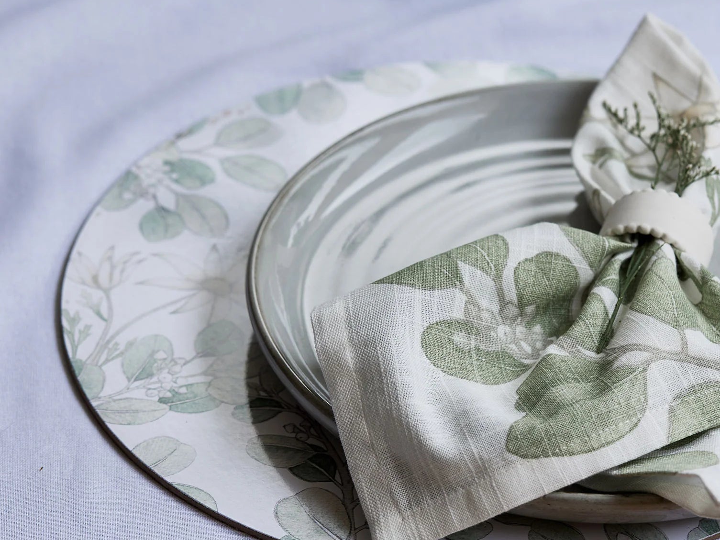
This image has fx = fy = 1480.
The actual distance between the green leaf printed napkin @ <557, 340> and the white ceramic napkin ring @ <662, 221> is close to 6.3 centimeters.
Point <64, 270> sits 57.1 centimeters from the camera.
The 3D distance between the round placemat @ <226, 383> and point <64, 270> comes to 9.2 centimeters.
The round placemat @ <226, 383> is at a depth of 52.2 centimeters.
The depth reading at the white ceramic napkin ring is 52.2 centimeters.
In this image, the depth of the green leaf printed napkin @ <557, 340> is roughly 49.1 centimeters.
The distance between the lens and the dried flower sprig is 55.8 centimeters.
